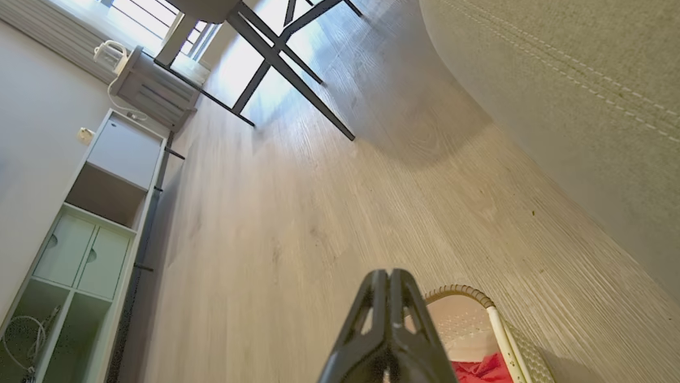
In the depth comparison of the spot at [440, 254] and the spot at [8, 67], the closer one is the spot at [440, 254].
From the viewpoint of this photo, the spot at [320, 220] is 104.9 cm away.
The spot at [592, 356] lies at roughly 41.3 cm from the camera.
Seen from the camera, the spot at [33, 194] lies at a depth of 224.4 cm.
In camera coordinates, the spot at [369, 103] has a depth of 114.2 cm.
